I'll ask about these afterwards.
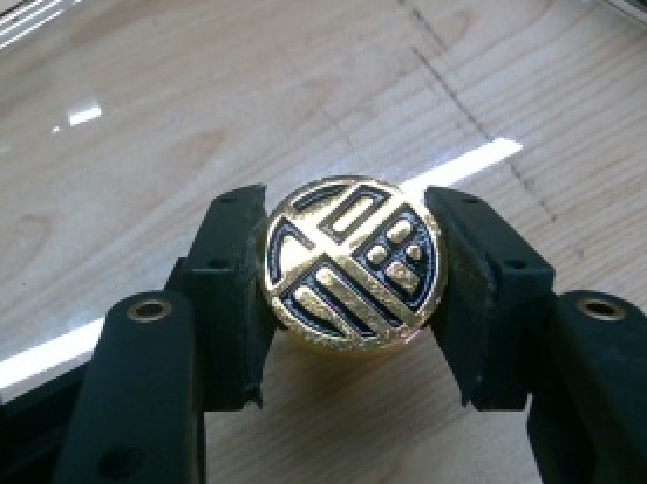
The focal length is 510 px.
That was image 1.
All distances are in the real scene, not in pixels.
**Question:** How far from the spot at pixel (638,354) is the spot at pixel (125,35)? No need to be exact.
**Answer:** 0.16 metres

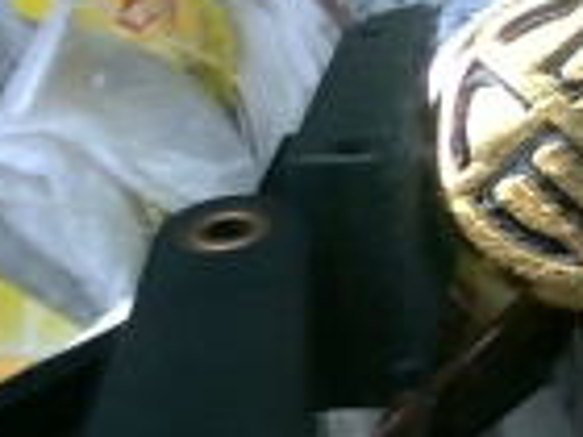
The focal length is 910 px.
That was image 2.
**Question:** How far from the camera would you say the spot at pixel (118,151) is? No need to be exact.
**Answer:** 0.13 metres

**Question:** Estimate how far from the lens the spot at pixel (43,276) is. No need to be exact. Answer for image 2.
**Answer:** 0.13 metres

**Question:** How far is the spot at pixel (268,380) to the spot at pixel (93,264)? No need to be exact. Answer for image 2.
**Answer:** 0.06 metres

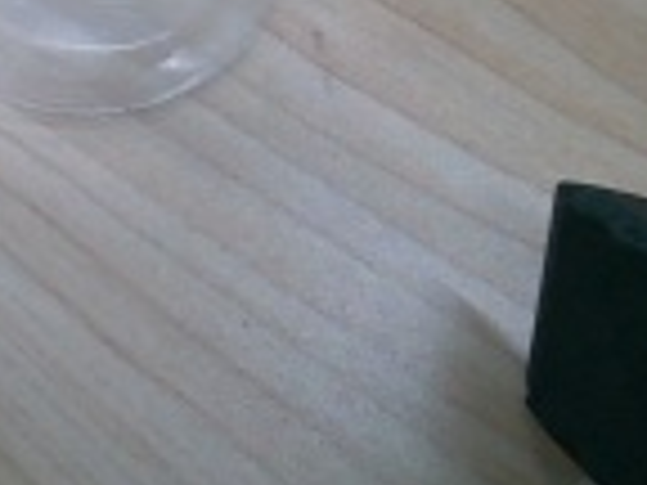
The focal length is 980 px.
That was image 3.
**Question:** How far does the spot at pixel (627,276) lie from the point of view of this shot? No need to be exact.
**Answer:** 0.08 metres

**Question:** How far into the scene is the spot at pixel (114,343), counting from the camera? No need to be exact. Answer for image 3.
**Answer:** 0.10 metres

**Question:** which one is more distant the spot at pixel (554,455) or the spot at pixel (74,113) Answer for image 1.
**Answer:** the spot at pixel (74,113)

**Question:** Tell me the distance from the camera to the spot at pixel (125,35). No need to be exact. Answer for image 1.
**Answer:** 0.16 metres

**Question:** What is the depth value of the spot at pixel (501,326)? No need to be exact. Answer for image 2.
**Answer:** 0.11 metres

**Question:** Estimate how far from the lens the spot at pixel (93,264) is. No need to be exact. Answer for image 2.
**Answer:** 0.12 metres

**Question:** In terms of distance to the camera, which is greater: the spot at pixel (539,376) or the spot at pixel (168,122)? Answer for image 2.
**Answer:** the spot at pixel (168,122)

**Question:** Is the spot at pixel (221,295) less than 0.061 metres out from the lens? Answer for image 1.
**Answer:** no

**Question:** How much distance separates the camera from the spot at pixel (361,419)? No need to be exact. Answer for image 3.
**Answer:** 0.11 metres

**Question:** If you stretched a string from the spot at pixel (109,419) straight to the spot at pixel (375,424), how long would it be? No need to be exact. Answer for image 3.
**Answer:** 0.03 metres

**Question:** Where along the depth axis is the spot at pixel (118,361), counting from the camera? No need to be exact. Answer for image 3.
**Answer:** 0.10 metres

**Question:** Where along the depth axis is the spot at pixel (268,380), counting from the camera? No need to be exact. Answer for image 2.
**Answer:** 0.06 metres

